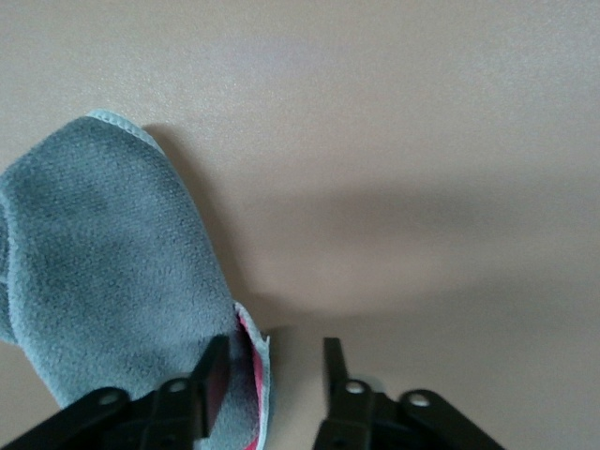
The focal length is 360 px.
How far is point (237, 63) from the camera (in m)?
0.165
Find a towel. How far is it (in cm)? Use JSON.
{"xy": [115, 299], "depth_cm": 15.6}
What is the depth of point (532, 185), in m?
0.171
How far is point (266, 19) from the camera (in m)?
0.161
